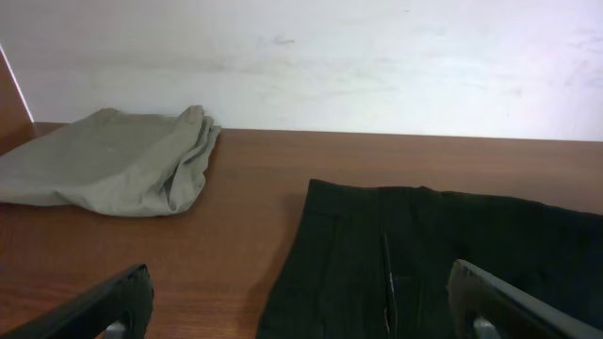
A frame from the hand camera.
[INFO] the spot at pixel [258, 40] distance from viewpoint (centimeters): 54.5
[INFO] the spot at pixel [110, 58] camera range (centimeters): 56.5
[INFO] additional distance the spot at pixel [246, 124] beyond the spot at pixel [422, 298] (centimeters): 33.8
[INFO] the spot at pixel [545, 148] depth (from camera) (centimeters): 59.5
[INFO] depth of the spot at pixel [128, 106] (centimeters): 61.2
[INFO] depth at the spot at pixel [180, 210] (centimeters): 37.8
